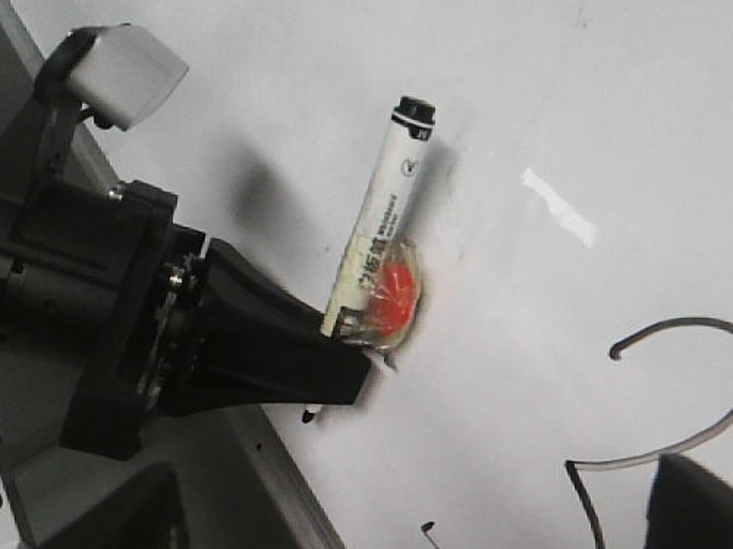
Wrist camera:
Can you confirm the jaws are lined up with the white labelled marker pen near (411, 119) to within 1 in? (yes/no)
no
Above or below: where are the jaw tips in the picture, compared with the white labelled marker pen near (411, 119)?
below
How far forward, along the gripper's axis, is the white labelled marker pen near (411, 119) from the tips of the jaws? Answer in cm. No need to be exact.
16
